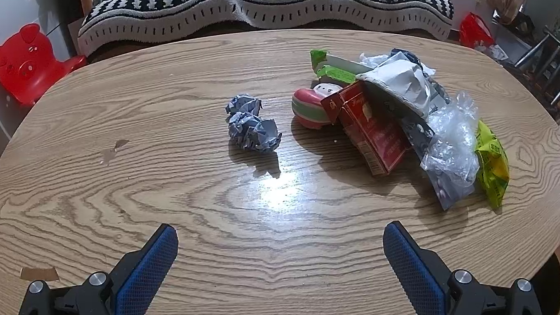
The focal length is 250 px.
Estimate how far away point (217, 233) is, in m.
0.191
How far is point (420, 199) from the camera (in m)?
0.212
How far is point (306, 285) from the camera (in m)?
0.165
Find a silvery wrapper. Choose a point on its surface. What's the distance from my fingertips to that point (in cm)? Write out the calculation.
Where the fingertips would meet: pixel (277, 220), depth ≈ 13.1 cm
Silvery wrapper: pixel (250, 132), depth ≈ 22.7 cm
Ahead = object depth − fingertip depth = 22.7 − 13.1 = 9.6 cm
Right of the fingertips ≈ -2.4 cm
Down from the fingertips ≈ -5.4 cm
Distance = √(ahead² + right² + down²) = √(9.6² + (-2.4)² + (-5.4)²) = 11.3 cm
